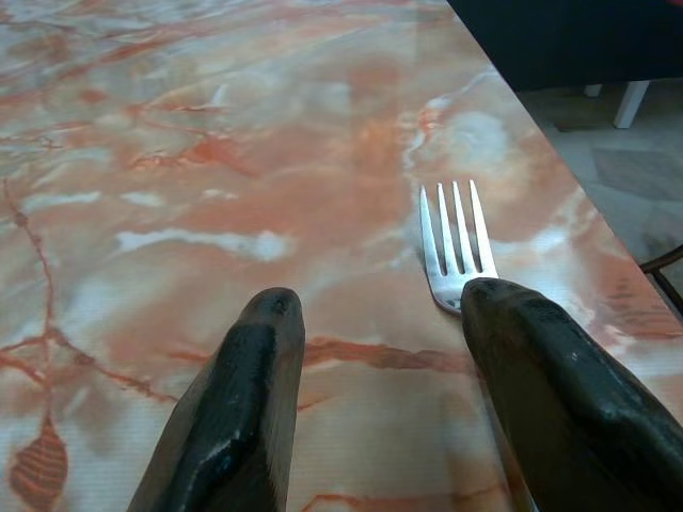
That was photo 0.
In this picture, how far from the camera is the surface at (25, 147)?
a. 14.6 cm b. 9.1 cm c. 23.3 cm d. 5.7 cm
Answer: c. 23.3 cm
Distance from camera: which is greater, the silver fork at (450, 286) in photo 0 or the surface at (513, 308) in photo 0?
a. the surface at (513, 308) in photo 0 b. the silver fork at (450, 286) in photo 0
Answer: b. the silver fork at (450, 286) in photo 0
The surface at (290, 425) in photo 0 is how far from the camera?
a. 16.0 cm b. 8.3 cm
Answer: b. 8.3 cm
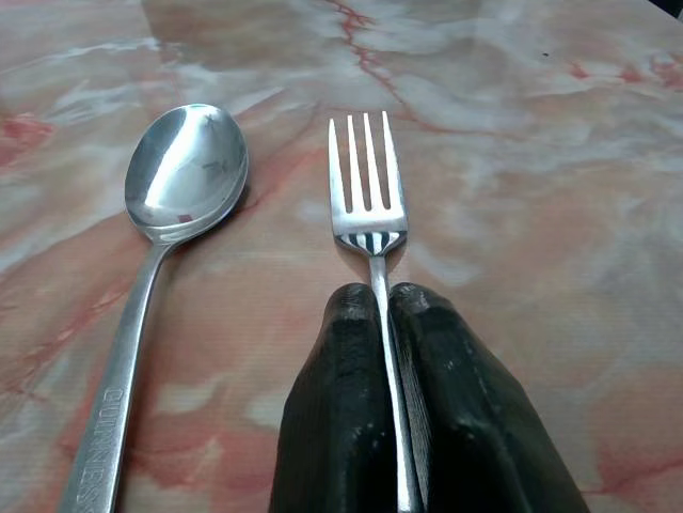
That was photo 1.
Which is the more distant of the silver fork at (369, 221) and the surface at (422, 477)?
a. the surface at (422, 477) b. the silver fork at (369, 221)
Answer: b. the silver fork at (369, 221)
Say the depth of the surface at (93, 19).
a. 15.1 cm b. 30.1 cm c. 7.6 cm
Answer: b. 30.1 cm
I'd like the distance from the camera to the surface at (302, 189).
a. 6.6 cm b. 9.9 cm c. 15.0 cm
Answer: c. 15.0 cm
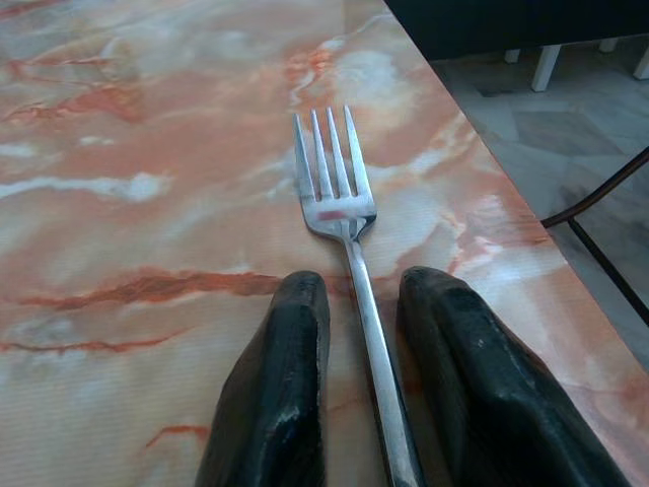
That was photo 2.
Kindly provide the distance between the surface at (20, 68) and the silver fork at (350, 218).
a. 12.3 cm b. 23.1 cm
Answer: b. 23.1 cm
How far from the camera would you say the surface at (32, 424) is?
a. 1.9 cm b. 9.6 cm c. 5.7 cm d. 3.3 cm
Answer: b. 9.6 cm
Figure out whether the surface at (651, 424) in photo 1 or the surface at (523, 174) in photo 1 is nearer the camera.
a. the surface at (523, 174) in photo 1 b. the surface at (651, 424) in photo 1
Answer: b. the surface at (651, 424) in photo 1
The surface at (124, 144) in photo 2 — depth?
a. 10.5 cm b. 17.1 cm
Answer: b. 17.1 cm
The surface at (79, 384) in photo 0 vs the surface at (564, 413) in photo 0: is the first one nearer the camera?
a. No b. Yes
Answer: a. No
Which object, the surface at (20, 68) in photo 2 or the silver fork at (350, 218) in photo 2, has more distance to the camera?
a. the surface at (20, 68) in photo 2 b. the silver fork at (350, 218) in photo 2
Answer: a. the surface at (20, 68) in photo 2
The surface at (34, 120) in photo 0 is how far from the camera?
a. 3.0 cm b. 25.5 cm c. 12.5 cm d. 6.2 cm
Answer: b. 25.5 cm
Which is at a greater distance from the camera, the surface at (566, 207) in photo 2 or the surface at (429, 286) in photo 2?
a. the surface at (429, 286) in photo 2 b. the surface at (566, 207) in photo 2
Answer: b. the surface at (566, 207) in photo 2
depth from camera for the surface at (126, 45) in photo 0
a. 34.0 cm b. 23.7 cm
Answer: a. 34.0 cm
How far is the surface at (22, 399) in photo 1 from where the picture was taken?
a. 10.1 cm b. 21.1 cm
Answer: a. 10.1 cm
